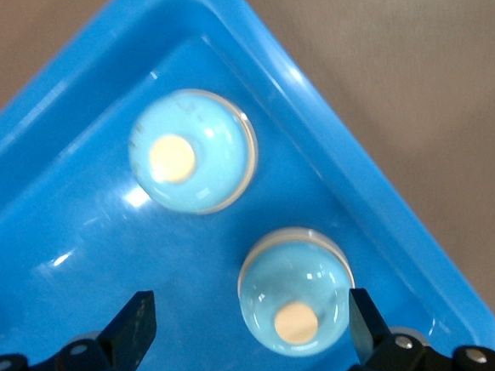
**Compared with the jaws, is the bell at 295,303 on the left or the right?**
Right.

